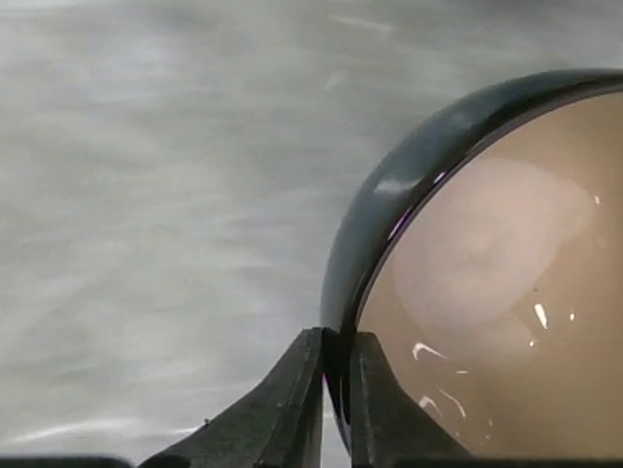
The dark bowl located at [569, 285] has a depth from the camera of 20 cm.
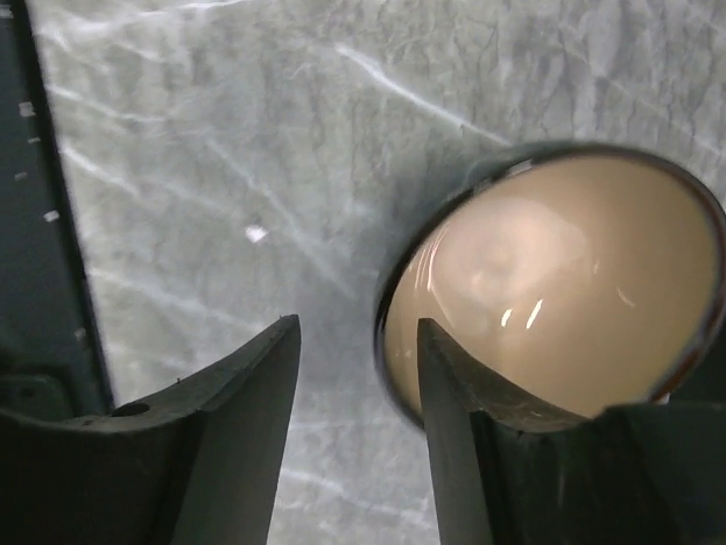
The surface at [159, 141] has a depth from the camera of 18 cm.
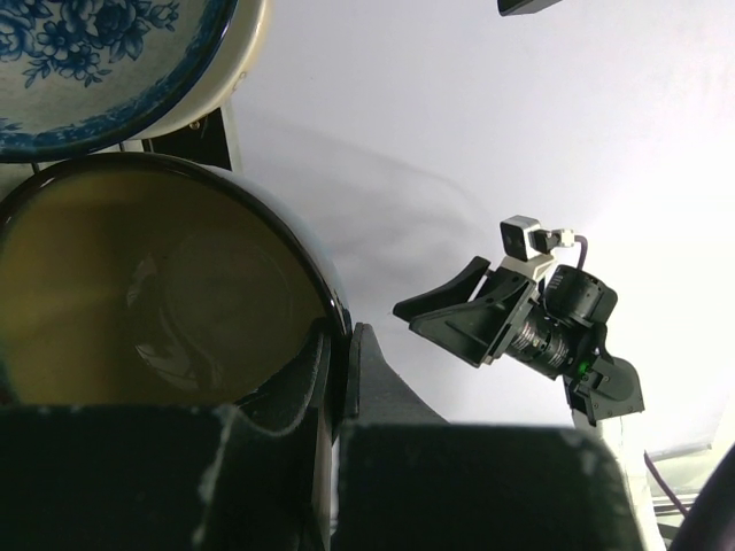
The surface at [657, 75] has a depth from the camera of 61 cm.
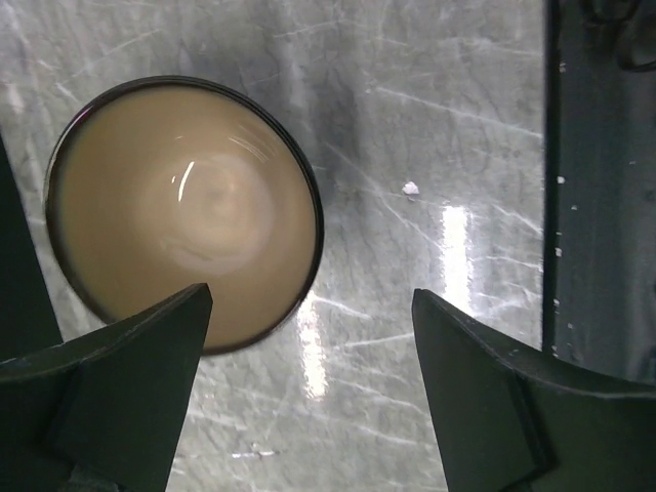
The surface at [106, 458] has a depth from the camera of 8 cm.
